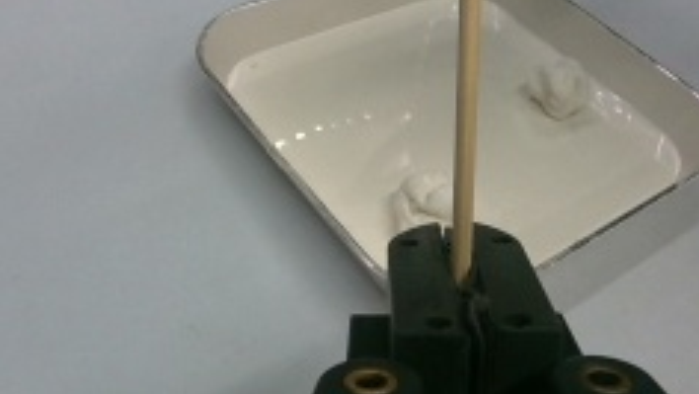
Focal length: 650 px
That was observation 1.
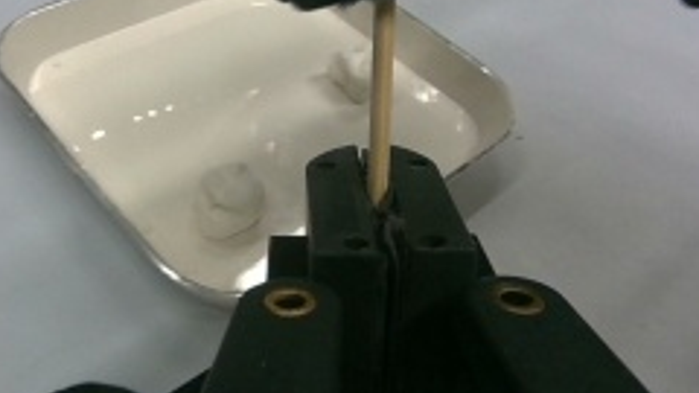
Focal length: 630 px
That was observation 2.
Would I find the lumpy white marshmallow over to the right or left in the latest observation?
Left.
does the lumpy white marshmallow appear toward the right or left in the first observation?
Right.
